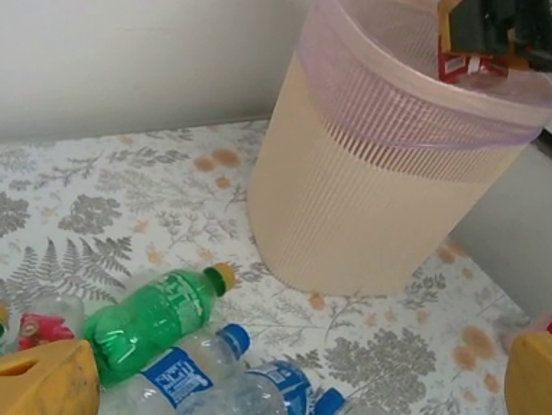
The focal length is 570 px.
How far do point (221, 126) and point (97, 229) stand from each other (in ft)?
0.94

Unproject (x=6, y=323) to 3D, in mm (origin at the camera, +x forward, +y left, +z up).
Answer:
(467, 215, -91)

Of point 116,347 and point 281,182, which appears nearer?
point 116,347

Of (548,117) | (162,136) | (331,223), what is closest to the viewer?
(548,117)

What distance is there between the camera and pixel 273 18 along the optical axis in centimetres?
83.1

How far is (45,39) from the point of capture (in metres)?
0.64

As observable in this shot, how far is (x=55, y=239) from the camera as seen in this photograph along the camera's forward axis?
0.58 m

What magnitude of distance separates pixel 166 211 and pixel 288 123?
0.590ft

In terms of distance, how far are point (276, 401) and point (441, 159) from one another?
0.817 feet

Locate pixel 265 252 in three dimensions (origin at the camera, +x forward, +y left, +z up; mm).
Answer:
(667, 12, -50)

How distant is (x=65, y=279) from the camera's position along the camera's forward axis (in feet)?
1.82

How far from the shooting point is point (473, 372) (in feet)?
2.17

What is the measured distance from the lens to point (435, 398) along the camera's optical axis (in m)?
0.62

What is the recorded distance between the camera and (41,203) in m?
0.61

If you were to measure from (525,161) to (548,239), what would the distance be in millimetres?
125

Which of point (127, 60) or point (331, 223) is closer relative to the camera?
point (331, 223)

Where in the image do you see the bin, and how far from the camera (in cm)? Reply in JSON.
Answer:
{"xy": [369, 198], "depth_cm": 54.8}

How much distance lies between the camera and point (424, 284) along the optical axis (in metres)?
0.75
